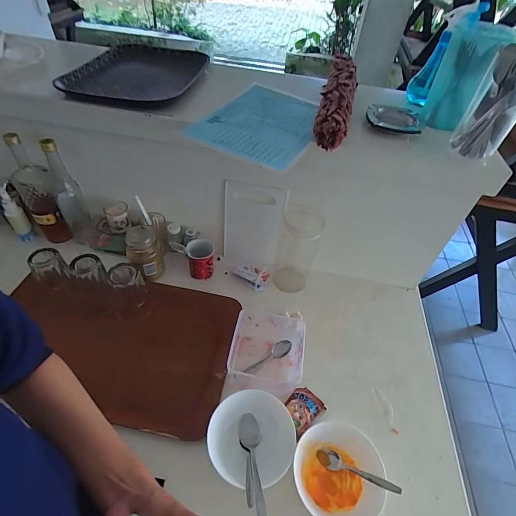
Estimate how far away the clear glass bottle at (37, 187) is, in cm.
73.4
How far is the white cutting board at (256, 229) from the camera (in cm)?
75.4
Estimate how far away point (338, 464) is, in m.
0.51
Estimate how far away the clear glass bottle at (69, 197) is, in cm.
72.9
